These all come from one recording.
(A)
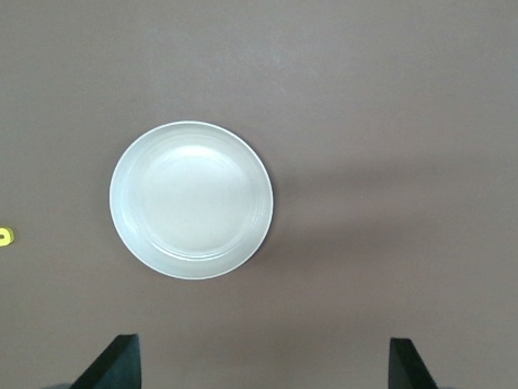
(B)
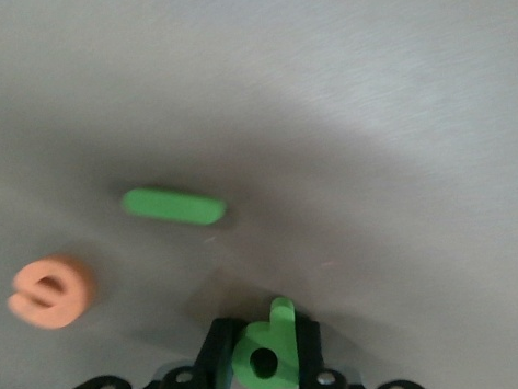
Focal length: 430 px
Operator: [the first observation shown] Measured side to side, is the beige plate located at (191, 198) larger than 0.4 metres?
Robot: no
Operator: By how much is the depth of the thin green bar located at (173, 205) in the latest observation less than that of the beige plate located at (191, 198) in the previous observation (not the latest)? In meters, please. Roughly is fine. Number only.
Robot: 0.39
